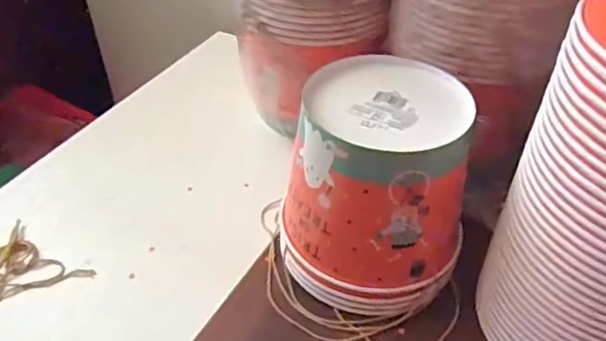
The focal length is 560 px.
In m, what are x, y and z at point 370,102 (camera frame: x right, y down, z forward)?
(0.053, -0.054, 0.443)

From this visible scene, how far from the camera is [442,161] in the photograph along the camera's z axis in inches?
15.93

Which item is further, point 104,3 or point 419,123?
point 104,3

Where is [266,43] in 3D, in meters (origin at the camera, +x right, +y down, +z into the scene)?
(-0.037, -0.132, 0.579)

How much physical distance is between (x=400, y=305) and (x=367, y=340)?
41 millimetres

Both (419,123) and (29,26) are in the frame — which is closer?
(419,123)

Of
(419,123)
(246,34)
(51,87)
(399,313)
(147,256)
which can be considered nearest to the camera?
(419,123)

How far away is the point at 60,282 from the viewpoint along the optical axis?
19.43 inches

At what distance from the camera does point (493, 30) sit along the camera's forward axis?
0.474 m

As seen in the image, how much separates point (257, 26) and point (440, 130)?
24.5 cm

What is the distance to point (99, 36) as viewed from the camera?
1128 mm

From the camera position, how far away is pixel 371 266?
44.4 cm

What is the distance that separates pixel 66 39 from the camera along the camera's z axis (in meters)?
1.257

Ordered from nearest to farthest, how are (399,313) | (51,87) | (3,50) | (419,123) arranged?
(419,123), (399,313), (3,50), (51,87)

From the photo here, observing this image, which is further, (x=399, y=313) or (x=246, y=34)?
(x=246, y=34)

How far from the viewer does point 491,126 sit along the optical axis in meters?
0.577

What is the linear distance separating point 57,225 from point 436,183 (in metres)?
0.364

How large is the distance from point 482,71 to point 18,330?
45.2 centimetres

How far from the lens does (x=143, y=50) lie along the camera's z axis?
1187 mm

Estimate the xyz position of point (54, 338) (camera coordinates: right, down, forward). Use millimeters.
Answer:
(-202, 137, 458)

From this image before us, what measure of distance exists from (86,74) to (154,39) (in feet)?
0.804

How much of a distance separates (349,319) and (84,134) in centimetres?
37.5

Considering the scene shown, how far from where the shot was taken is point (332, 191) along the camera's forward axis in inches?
16.42
